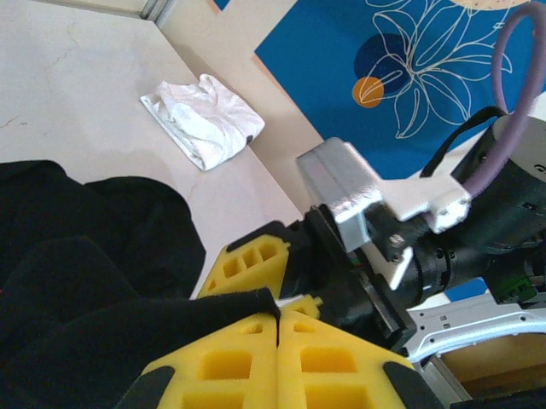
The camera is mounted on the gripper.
> How far is the surface at column 22, row 218 away from the surface at column 129, row 123?
a. 0.43 m
b. 0.24 m
b
> Of the surface at column 3, row 113 and the surface at column 196, row 37, which is a longer way from the camera?
a. the surface at column 196, row 37
b. the surface at column 3, row 113
a
> Does the surface at column 22, row 218 lie farther from the camera than the surface at column 189, row 49?
a. No
b. Yes
a
> Quick one: depth of the surface at column 462, row 296?
a. 0.71 m
b. 0.38 m
c. 0.11 m
d. 0.21 m
a
> I want to know how far the surface at column 129, row 123 is from the camera.
a. 0.20 m
b. 0.33 m
c. 0.12 m
d. 0.53 m
d
> how far apart the surface at column 3, row 113 and the surface at column 196, row 37
a. 0.48 m
b. 0.83 m
a
> Depth of the surface at column 308, row 166 from the viewer?
a. 0.06 m
b. 0.09 m
c. 0.04 m
d. 0.15 m
d
